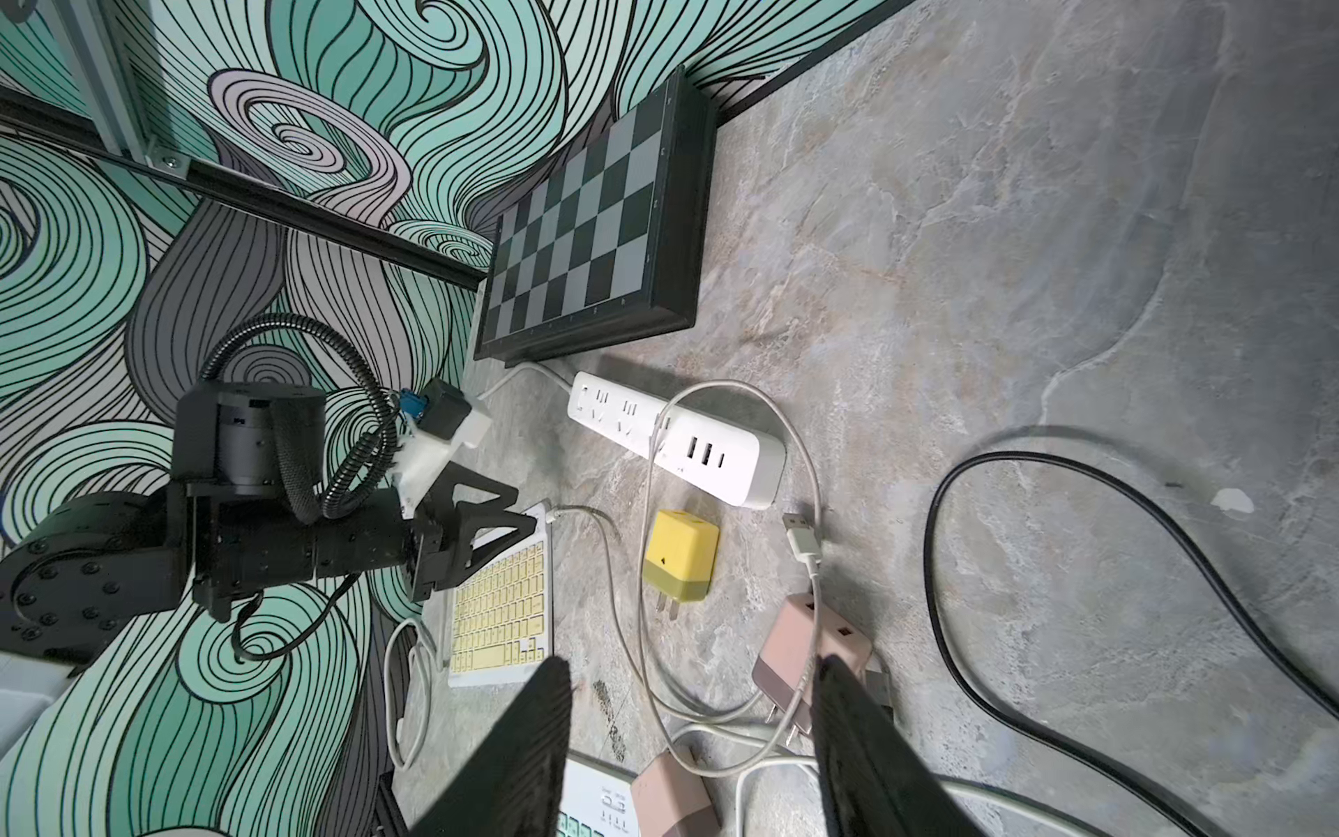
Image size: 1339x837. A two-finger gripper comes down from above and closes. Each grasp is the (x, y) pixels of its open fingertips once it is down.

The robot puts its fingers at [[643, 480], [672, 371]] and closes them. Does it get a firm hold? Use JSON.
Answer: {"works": true}

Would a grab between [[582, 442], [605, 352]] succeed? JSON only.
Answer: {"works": false, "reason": "off_balance"}

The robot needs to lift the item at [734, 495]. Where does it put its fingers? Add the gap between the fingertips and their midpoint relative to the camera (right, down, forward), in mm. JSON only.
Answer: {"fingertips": [[649, 481], [673, 372]], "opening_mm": 78, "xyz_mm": [-15, 9, 351]}

